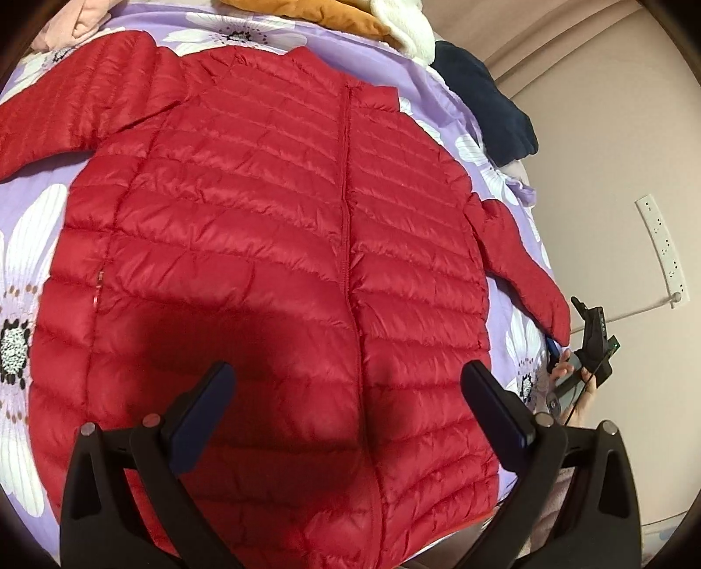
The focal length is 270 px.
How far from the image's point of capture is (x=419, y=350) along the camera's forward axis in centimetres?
19.0

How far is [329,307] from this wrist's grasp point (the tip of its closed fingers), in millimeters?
39

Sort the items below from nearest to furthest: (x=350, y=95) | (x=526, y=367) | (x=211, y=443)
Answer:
(x=211, y=443)
(x=350, y=95)
(x=526, y=367)

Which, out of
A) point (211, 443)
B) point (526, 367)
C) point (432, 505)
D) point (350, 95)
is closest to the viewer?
point (211, 443)

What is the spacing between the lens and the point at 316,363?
0.137 metres

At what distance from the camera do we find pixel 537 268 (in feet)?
1.347

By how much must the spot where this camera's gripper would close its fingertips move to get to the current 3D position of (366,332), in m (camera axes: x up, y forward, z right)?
(0.005, 0.040, 0.010)

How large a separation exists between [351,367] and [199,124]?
8.36 inches

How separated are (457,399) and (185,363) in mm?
194

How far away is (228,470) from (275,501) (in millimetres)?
27

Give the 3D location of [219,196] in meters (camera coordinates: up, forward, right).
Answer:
(0.058, 0.153, -0.085)

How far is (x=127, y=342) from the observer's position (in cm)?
10.0

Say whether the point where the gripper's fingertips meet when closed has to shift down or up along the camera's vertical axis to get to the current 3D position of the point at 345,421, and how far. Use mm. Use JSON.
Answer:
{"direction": "down", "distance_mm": 37}

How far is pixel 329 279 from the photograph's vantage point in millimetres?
176

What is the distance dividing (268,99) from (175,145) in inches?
4.47

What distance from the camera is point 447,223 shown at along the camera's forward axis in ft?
0.905

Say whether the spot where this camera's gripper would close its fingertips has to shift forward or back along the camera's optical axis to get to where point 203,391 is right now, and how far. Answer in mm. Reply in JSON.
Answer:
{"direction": "back", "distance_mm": 52}

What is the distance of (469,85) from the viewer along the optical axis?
41.8 cm

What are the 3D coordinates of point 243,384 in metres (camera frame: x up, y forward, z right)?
(-0.049, 0.119, -0.053)

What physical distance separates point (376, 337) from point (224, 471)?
12.2cm

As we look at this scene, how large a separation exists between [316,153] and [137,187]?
0.496 ft

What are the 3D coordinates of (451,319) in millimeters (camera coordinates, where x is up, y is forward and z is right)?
(-31, 230, 91)

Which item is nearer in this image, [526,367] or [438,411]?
[438,411]

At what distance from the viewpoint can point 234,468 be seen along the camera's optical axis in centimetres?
9.7

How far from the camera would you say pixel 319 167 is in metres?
0.210

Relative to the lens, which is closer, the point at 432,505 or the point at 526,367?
the point at 432,505
